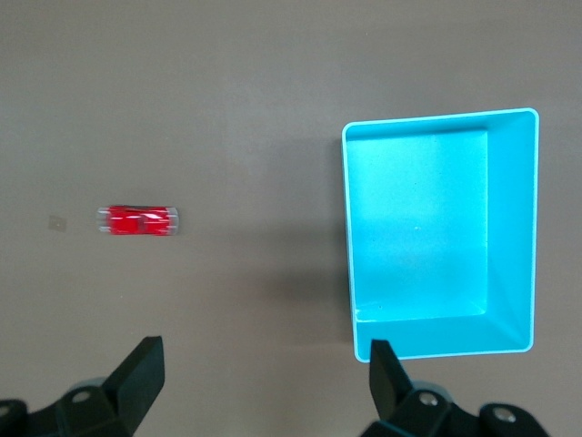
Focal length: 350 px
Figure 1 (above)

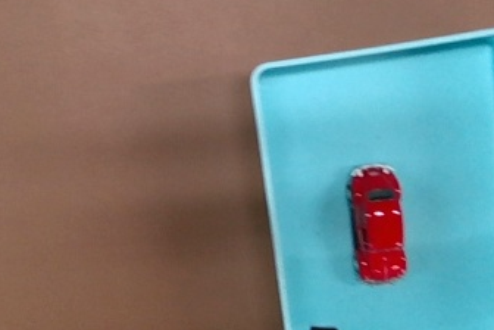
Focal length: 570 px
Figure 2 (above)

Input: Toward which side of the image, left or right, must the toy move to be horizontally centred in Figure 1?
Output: right
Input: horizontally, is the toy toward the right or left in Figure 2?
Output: right
